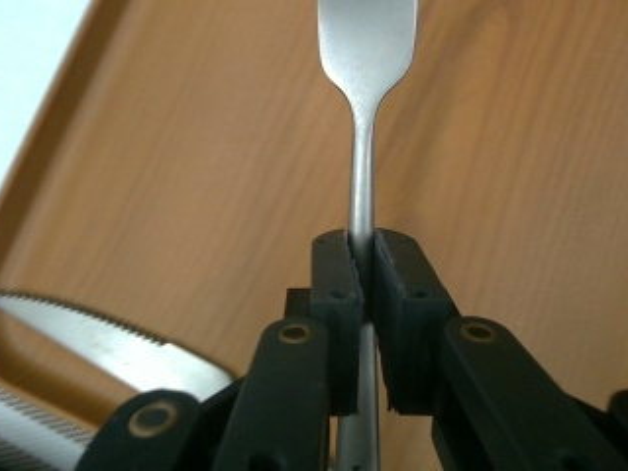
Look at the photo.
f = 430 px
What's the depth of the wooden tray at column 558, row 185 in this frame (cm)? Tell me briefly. The wooden tray at column 558, row 185 lies at roughly 15.8 cm from the camera.
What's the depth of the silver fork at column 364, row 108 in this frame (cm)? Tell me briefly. The silver fork at column 364, row 108 lies at roughly 9.6 cm from the camera.
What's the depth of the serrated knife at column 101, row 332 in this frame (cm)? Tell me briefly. The serrated knife at column 101, row 332 lies at roughly 16.2 cm from the camera.
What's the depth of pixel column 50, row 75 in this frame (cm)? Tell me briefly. Pixel column 50, row 75 lies at roughly 17.9 cm from the camera.
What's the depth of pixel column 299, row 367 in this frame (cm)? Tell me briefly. Pixel column 299, row 367 lies at roughly 6.0 cm from the camera.
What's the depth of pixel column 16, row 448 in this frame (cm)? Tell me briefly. Pixel column 16, row 448 lies at roughly 16.7 cm from the camera.
